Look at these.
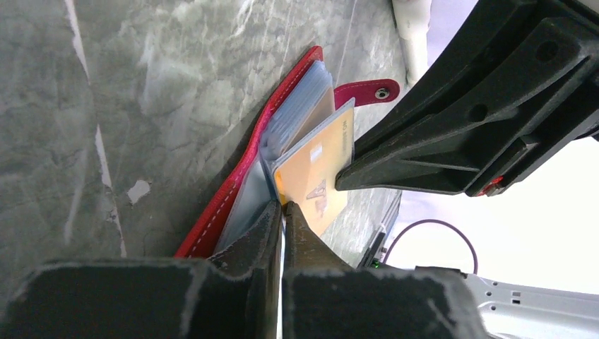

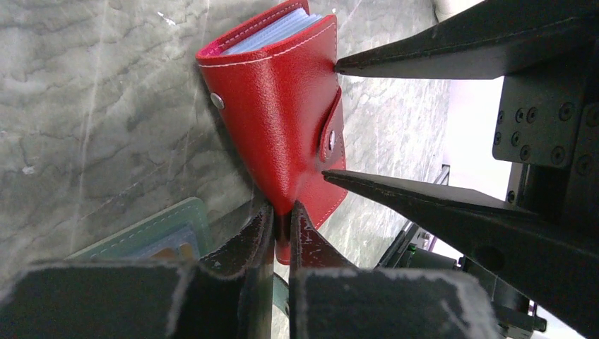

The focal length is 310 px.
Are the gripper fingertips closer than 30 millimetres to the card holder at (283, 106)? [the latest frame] no
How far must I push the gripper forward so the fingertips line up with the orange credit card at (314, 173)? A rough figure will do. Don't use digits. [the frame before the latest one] sixteen millimetres
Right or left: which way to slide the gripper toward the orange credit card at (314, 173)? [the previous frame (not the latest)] right
